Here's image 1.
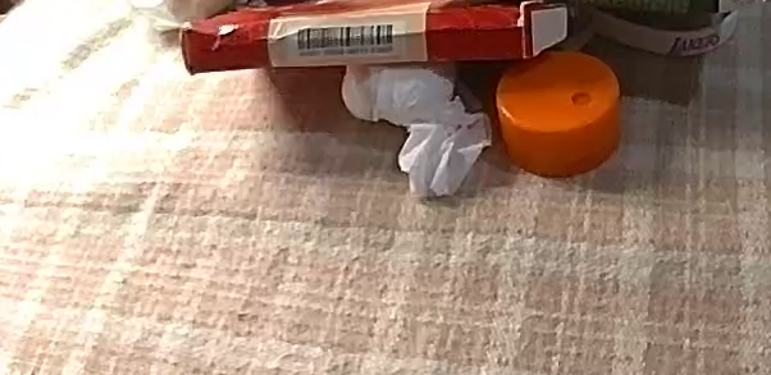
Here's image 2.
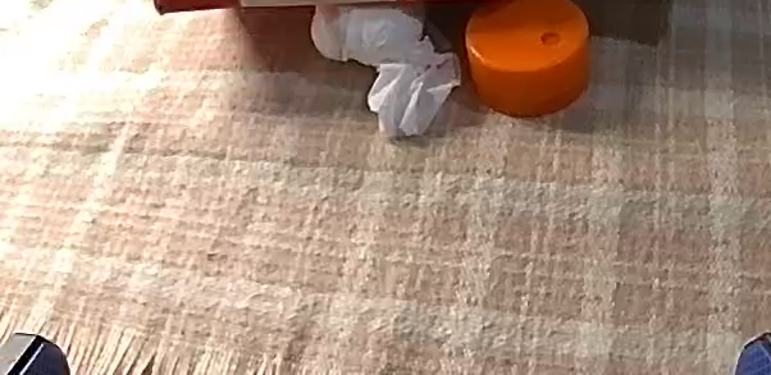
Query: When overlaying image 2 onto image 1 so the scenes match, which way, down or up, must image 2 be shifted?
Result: down
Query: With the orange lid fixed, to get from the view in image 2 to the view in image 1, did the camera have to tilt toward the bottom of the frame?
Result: no
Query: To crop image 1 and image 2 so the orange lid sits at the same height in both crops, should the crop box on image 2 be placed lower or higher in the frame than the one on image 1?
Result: higher
